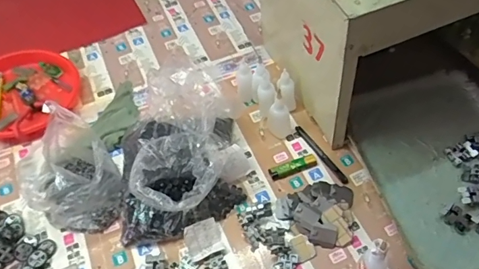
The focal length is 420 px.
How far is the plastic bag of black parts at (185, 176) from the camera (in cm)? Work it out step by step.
Edges: (165, 121), (165, 242)
Physical span across the line of sight ≈ 18.6 cm
Span in pixels = 242 − 121 = 121 px
Distance from the camera = focal length × physical span ÷ span in pixels = 420 × 18.6 ÷ 121 = 64.6 cm
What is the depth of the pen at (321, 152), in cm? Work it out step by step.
Edges: (296, 127), (348, 184)
Physical span across the line of sight ≈ 13.0 cm
Span in pixels = √((348 − 296)² + (184 − 127)²) = 77 px
Distance from the camera = focal length × physical span ÷ span in pixels = 420 × 13.0 ÷ 77 = 70.9 cm
